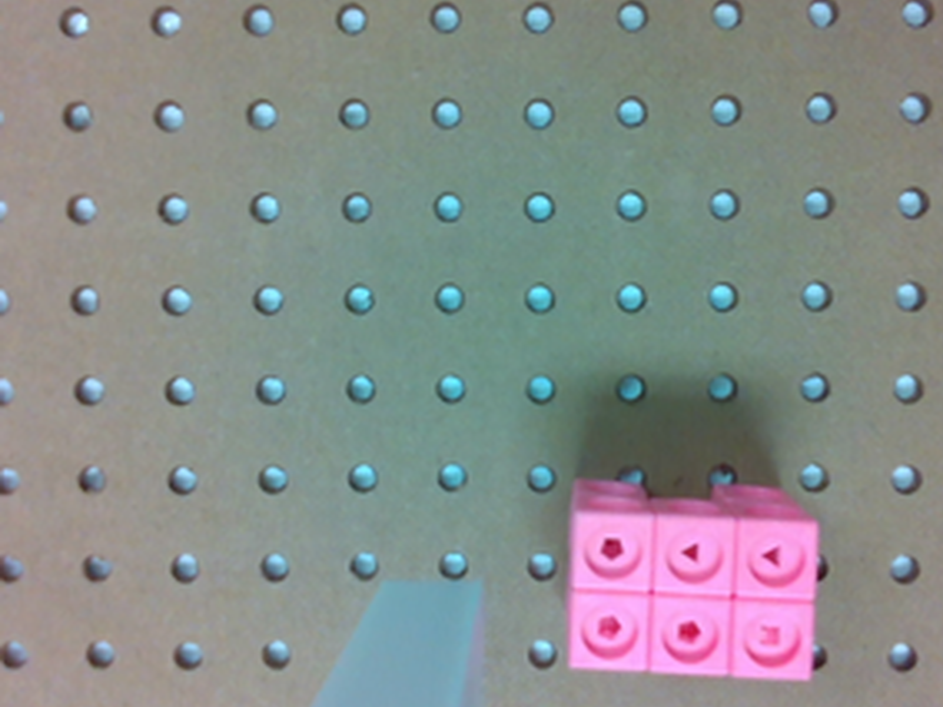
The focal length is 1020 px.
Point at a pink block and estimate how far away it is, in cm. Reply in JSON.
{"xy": [692, 625], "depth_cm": 25.3}
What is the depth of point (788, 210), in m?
0.278
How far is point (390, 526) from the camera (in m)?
0.288
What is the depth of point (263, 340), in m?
0.285
